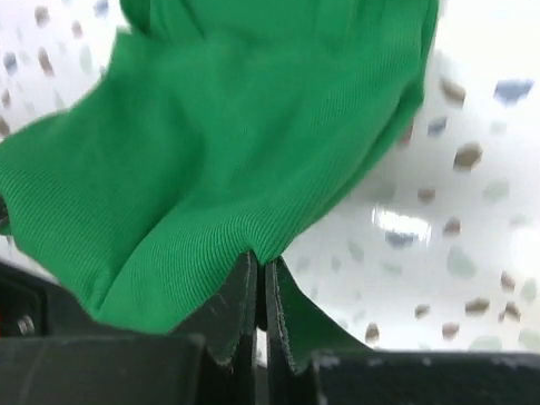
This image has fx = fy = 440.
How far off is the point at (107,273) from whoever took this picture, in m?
0.178 metres
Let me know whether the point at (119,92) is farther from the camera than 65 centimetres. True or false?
false
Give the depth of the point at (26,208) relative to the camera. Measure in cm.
18.0 centimetres
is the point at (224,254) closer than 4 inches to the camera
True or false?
false
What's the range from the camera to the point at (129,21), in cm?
30.3 centimetres
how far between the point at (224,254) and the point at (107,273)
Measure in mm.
58 millimetres
